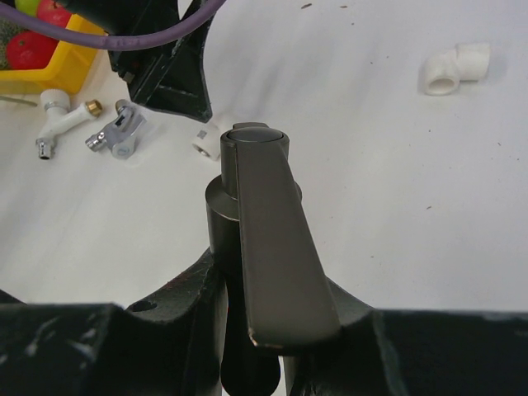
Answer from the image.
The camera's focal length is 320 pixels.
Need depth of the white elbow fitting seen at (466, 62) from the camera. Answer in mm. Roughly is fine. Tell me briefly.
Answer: 320 mm.
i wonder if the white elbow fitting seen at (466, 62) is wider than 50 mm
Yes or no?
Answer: no
